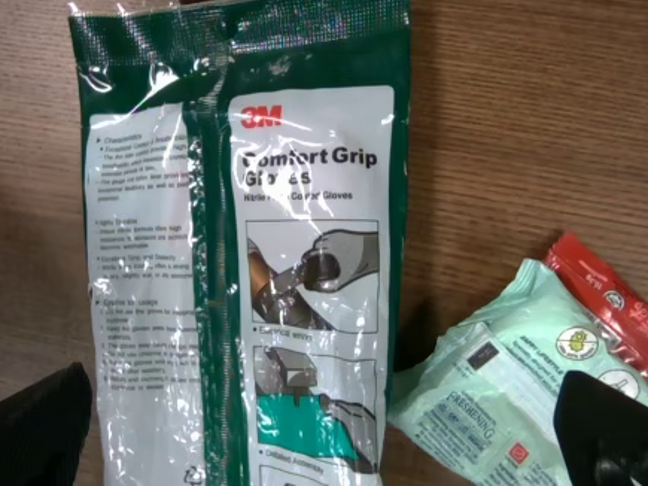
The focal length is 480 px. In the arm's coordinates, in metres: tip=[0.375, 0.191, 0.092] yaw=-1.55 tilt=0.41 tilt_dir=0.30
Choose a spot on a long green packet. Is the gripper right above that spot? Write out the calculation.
Long green packet: at (246, 85)
Going straight down, the gripper lands at: (348, 311)
Gap right in the image: about -0.040 m
Gap up in the image: about 0.081 m
Image right, in the arm's axes = (cos(yaw), sin(yaw)) = (cos(-1.55), sin(-1.55)) = (0.021, -1.000)
Image up, in the arm's axes = (-sin(yaw), cos(yaw)) = (1.000, 0.021)
Move = gap right * image right + gap up * image up = -0.040 * (0.021, -1.000) + 0.081 * (1.000, 0.021) = (0.080, 0.042) m
Target = tip + move = (0.375, 0.191) + (0.080, 0.042) = (0.455, 0.233) m
Distance to move = sqrt(0.080^2 + 0.042^2) = 0.090 m
Lined up (within 0.02 m)? 0.090 >= 0.02, so no
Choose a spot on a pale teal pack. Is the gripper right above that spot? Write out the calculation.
Pale teal pack: at (474, 397)
Going straight down, the gripper lands at: (348, 311)
Gap right in the image: about 0.043 m
Gap up in the image: about -0.030 m
Image right, in the arm's axes = (cos(yaw), sin(yaw)) = (cos(-1.55), sin(-1.55)) = (0.021, -1.000)
Image up, in the arm's axes = (-sin(yaw), cos(yaw)) = (1.000, 0.021)
Move = gap right * image right + gap up * image up = 0.043 * (0.021, -1.000) + (-0.030) * (1.000, 0.021) = (-0.029, -0.044) m
Target = tip + move = (0.375, 0.191) + (-0.029, -0.044) = (0.346, 0.147) m
Distance to move = sqrt((-0.029)^2 + (-0.044)^2) = 0.053 m
Lined up (within 0.02 m)? 0.053 >= 0.02, so no
